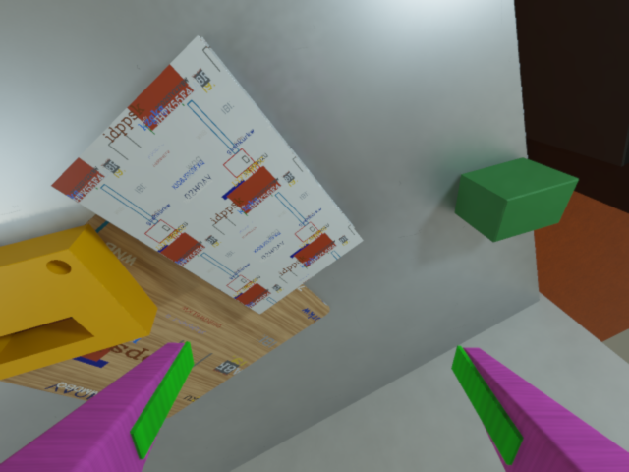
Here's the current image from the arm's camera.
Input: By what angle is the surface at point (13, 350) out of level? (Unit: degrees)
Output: 90
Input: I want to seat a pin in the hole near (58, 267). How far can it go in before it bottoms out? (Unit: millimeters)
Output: 8
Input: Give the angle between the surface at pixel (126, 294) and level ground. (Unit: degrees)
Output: 90
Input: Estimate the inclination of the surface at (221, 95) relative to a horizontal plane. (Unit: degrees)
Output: 0
